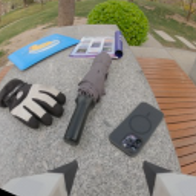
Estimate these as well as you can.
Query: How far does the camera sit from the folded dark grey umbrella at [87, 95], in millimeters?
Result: About 317mm.
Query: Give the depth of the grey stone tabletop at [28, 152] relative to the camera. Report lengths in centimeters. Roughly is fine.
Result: About 25cm.
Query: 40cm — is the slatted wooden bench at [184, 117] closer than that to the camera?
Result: No.
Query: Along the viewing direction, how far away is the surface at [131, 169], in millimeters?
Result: About 224mm.
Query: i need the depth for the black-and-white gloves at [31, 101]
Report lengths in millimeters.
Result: About 315mm.
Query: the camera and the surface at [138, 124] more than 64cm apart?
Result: No.
